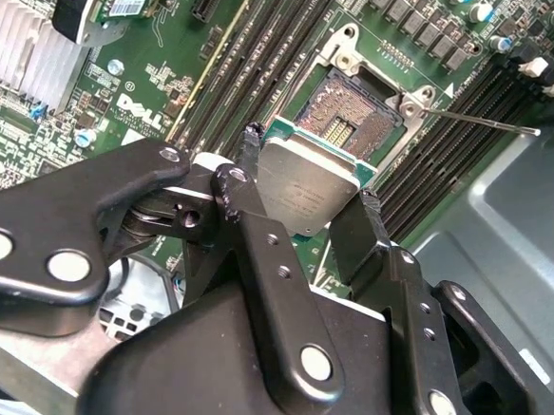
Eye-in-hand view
From the camera's viewpoint, the closer of the point at (x=89, y=171) and the small flat square silver-grey cpu located at (x=303, y=189) is the point at (x=89, y=171).
The depth of the point at (x=267, y=171) is 14.4 centimetres.
The difference in camera distance, the point at (x=76, y=126) minus the point at (x=442, y=372), is 13.3 centimetres.
distance from the point at (x=76, y=126) to the small flat square silver-grey cpu located at (x=303, y=189) is roughly 14.4 centimetres
Straight-line distance, the point at (x=529, y=117) to the point at (x=267, y=171): 17.0 centimetres.
The point at (x=402, y=182) lies at roughly 23.3 centimetres from the camera.
The point at (x=529, y=117) sits 21.4 centimetres from the camera.
In the real scene, the point at (x=543, y=28) and the point at (x=442, y=372) are separated by 20.1 centimetres, point to point.
